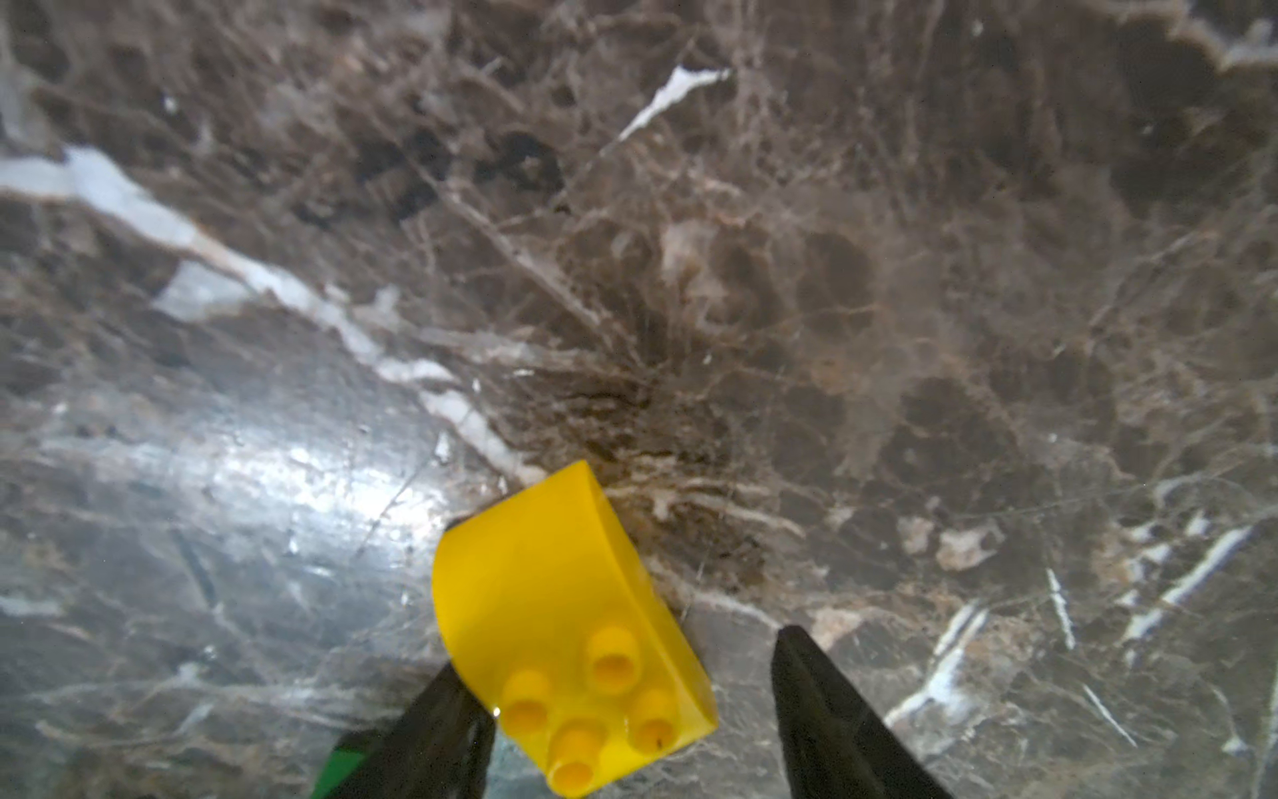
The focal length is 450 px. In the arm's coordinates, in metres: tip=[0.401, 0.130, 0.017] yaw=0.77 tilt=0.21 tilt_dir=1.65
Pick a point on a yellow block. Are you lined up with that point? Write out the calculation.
Yellow block: at (570, 650)
Going straight down, the gripper lands at: (636, 632)
Error right in the picture ≈ -0.014 m
Error up in the picture ≈ 0.018 m (measured in the arm's xy plane; from this camera angle, the point appears below the landing spot)
Picture right, in the arm's axes = (cos(yaw), sin(yaw)) = (cos(0.77), sin(0.77)) = (0.718, 0.696)
Picture up, in the arm's axes = (-sin(yaw), cos(yaw)) = (-0.696, 0.718)
Move = error right × picture right + error up × picture up = -0.014 × (0.718, 0.696) + 0.018 × (-0.696, 0.718) = (-0.023, 0.003) m
Goal = tip + move = (0.401, 0.130) + (-0.023, 0.003) = (0.378, 0.133) m
Length of the move = √((-0.023)² + 0.003²) = 0.023 m
Lined up (within 0.02 m)? 0.023 ≥ 0.02, so no
